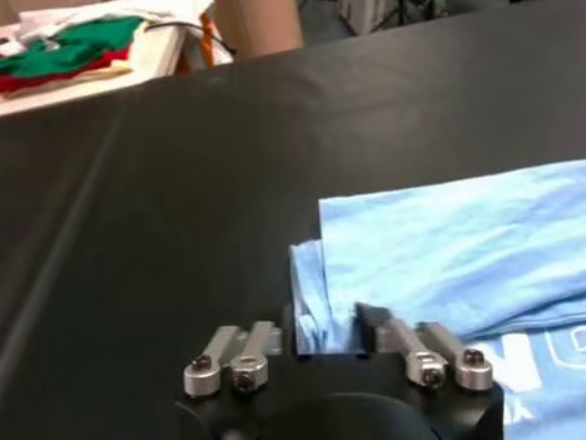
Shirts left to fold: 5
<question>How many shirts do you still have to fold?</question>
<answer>5 shirts</answer>
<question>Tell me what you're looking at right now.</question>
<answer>I see my gripper by a folded light blue garment on a black surface, with a pile of green, red and white fabric in the background.</answer>
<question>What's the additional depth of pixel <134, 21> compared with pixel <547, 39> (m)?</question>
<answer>0.30 metres.</answer>
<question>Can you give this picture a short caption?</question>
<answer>A robot gripper reaches toward a folded light blue garment on a black surface.</answer>
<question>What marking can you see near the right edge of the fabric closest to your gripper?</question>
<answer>There is white lettering printed on it, partly cut off by the edge of the picture.</answer>
